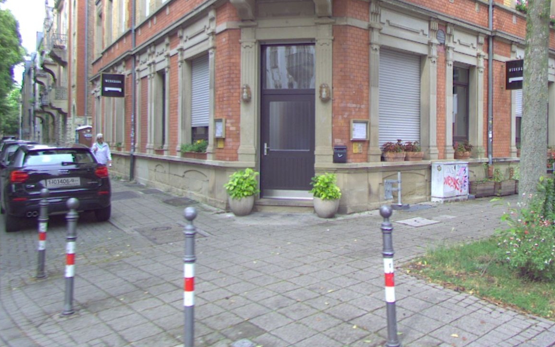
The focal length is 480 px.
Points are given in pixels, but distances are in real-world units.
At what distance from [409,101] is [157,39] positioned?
25.1 feet

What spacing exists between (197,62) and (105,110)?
10.2m

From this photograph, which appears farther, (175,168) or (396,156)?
(175,168)

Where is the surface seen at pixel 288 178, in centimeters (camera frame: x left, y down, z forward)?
(-24, 10, 997)

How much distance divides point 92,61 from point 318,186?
1877 cm

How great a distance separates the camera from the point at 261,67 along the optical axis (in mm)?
9868

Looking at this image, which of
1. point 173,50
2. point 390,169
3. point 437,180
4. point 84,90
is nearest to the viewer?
point 390,169

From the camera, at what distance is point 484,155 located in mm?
12506

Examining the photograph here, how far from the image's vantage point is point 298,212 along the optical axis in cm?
950

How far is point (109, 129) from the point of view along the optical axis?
20.0m

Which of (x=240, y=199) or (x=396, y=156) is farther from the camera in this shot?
(x=396, y=156)

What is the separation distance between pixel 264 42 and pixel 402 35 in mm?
3078

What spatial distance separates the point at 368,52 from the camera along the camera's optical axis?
9517 millimetres

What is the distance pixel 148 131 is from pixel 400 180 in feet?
27.9

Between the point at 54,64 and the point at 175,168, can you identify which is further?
the point at 54,64

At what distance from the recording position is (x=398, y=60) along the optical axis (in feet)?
34.5

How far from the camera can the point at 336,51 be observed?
9219 mm

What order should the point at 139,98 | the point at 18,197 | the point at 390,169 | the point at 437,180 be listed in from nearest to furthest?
the point at 18,197 → the point at 390,169 → the point at 437,180 → the point at 139,98

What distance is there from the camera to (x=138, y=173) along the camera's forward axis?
53.3ft

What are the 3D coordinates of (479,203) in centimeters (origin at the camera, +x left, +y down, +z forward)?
(-457, 65, 1065)

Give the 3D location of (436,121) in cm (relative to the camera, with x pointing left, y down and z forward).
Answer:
(-380, -119, 1112)

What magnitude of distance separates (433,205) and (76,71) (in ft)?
85.1

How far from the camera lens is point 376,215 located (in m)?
8.99
